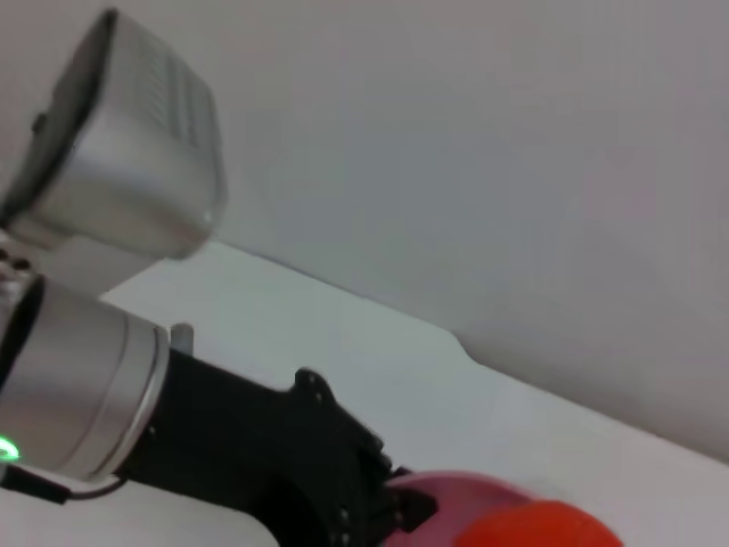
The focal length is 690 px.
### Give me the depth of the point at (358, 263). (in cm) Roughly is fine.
66cm

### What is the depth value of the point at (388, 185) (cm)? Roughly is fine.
57cm

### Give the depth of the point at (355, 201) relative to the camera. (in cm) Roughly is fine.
61cm

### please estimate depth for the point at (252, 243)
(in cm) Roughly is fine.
75cm

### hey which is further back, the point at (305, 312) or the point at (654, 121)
the point at (305, 312)

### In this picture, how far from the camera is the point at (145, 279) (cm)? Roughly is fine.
77cm

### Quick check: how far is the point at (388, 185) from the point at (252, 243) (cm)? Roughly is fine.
23cm

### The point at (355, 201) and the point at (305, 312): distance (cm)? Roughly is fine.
13cm

